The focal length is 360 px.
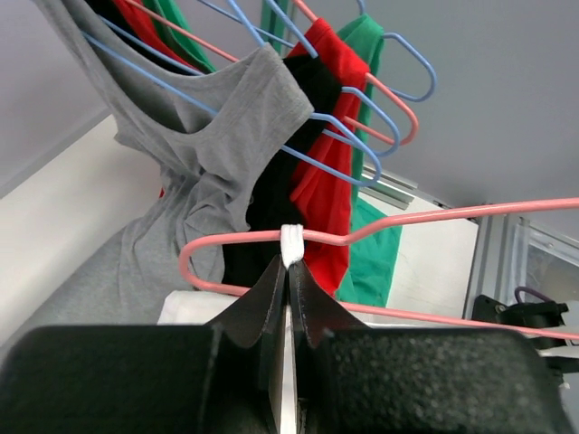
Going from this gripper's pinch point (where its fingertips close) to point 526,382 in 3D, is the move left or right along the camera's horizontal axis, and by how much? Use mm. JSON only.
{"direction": "right", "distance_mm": 23}

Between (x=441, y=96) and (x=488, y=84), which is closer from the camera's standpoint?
(x=488, y=84)

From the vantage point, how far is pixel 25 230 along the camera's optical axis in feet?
1.68

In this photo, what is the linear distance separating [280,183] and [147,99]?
0.15 metres

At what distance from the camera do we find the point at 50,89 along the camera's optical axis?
1.838 ft

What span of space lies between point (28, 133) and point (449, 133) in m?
0.69

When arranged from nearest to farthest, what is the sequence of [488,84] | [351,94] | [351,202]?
1. [351,94]
2. [351,202]
3. [488,84]

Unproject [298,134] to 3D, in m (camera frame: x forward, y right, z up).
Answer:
(0.282, 0.006, 0.070)

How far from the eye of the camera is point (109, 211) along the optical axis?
551 mm

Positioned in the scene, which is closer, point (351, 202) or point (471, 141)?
point (351, 202)

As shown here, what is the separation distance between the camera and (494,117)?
0.55 metres

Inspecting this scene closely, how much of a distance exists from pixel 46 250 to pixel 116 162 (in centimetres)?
18.3

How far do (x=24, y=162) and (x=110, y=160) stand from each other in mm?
129

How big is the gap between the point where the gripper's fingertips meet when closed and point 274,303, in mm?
56

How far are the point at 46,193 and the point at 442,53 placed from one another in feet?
2.10

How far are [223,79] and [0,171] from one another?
1.645 ft

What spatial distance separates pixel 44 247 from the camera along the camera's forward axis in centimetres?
50.3

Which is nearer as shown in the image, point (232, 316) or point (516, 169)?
point (232, 316)

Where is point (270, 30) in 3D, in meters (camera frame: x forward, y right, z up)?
(0.490, -0.029, 0.267)

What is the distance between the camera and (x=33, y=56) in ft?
1.69

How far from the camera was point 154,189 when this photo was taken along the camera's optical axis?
0.59m

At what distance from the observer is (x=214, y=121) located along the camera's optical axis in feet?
0.92

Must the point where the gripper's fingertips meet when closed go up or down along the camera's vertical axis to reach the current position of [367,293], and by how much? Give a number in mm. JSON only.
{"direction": "down", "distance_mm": 88}

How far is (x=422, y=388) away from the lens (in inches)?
1.20

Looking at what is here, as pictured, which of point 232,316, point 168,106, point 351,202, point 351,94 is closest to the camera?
point 232,316

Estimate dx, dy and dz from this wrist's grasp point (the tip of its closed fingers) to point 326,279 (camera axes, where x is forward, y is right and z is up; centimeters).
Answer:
(30.3, 4.6, -5.6)

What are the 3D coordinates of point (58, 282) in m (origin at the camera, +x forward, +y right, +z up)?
(0.479, -0.318, -0.082)
